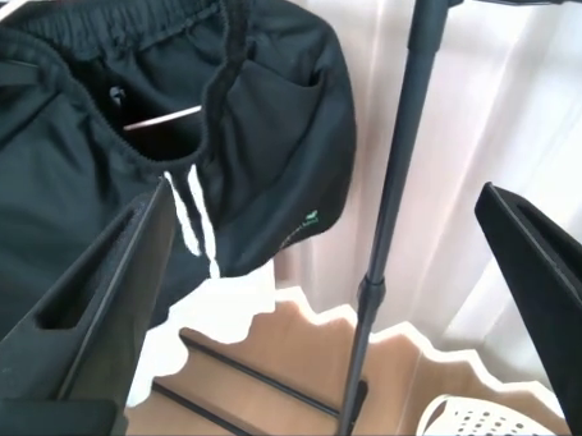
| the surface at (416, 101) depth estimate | 329 millimetres |
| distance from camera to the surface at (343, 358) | 1181 millimetres |
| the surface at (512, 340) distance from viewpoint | 1033 millimetres |
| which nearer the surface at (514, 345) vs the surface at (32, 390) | the surface at (32, 390) |
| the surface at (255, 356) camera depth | 1184 millimetres |
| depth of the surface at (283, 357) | 1182 millimetres |
